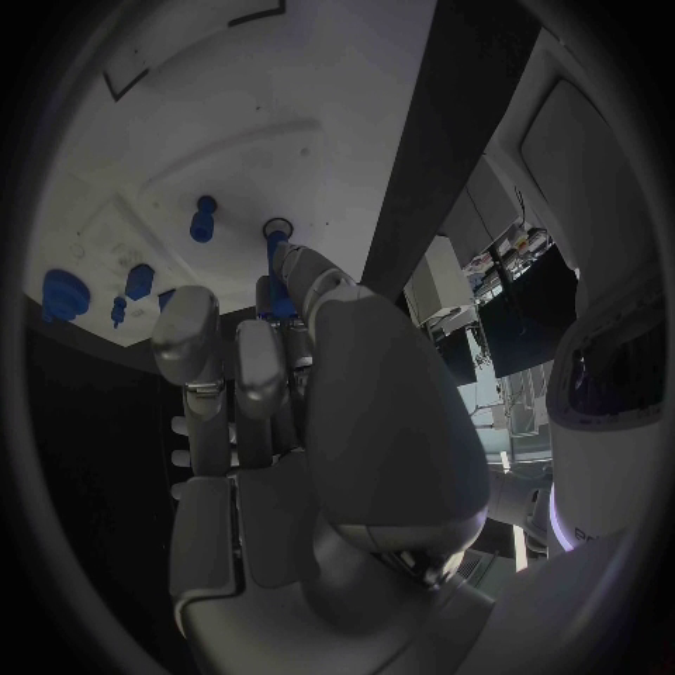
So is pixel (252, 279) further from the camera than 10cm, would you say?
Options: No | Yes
Yes
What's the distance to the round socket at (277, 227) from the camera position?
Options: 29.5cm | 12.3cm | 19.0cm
12.3cm
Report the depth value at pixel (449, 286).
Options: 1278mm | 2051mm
1278mm
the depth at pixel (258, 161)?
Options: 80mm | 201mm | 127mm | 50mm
80mm
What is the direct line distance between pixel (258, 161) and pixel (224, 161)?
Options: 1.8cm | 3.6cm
1.8cm
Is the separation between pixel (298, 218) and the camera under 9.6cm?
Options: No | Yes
No
